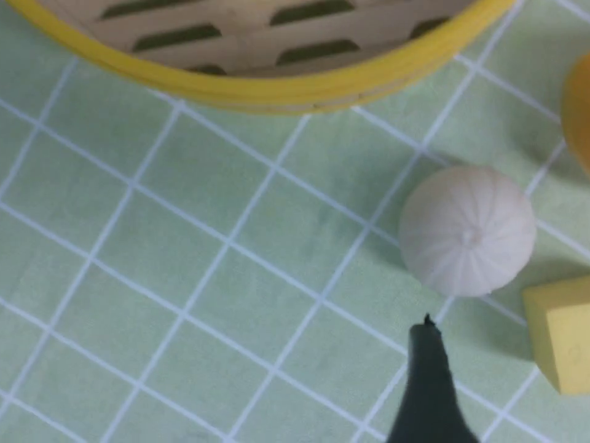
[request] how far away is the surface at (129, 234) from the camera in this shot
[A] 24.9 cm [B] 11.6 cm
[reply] A
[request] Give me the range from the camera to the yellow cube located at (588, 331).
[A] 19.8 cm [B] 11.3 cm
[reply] A
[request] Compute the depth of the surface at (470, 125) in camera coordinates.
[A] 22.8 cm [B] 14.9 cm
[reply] A
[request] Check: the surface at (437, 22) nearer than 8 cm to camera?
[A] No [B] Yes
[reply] A
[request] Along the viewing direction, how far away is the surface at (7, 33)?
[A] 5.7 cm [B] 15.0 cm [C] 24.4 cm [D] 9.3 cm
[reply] C
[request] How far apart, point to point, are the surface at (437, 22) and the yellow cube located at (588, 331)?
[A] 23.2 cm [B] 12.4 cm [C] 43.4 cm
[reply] B
